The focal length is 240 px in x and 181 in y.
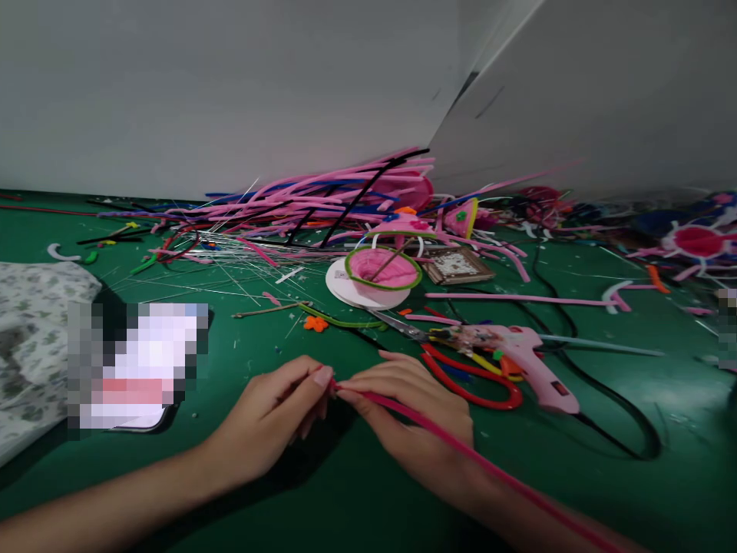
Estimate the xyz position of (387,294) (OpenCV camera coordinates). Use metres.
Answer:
(0.022, 0.033, 0.345)

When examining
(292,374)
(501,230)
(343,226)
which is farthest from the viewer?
(501,230)

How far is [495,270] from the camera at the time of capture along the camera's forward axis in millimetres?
491

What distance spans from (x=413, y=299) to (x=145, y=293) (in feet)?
1.205

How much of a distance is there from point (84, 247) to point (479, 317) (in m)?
0.595

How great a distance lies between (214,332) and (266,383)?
12.9cm

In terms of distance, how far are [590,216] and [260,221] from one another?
761 millimetres

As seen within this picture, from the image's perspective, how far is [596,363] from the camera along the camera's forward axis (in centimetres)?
38.1

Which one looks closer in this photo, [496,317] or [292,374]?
[292,374]

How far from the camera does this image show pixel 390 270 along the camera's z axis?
0.358m

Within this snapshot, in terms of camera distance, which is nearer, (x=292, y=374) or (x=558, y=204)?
(x=292, y=374)

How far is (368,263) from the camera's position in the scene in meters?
0.364

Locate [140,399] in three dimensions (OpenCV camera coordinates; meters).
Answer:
(-0.208, 0.154, 0.171)

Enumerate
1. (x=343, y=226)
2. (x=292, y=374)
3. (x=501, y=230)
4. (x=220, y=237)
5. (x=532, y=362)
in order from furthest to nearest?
(x=501, y=230), (x=343, y=226), (x=220, y=237), (x=532, y=362), (x=292, y=374)

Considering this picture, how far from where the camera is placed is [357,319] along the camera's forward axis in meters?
0.312

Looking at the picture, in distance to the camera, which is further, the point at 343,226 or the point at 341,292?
the point at 343,226

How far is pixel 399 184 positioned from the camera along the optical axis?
0.481 meters

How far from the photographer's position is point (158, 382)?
0.607 ft

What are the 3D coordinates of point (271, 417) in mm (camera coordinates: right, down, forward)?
(-63, 125, 146)

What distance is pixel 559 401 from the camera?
0.289 m

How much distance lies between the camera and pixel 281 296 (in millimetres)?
307

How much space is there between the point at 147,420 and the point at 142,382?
4.4 cm

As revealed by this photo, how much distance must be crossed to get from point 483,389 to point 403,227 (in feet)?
0.894
